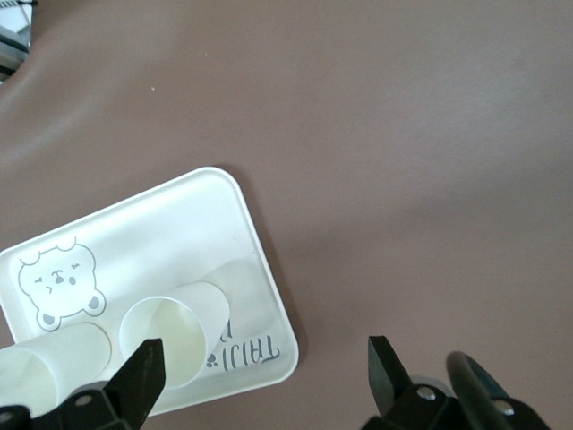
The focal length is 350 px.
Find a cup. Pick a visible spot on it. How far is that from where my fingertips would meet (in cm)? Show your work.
Where the fingertips would meet: at (265, 342), depth ≈ 16.4 cm
Cup: at (172, 313), depth ≈ 33.9 cm
Forward = object depth - fingertip depth = 33.9 - 16.4 = 17.5 cm
Right of the fingertips ≈ -10.4 cm
Down from the fingertips ≈ 3.5 cm
Straight-line distance = √(forward² + right² + down²) = √(17.5² + (-10.4)² + 3.5²) = 20.7 cm
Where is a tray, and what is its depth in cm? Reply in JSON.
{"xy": [183, 232], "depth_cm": 35.0}
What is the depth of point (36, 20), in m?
0.364
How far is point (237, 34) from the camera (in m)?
0.329
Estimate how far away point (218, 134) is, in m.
0.339
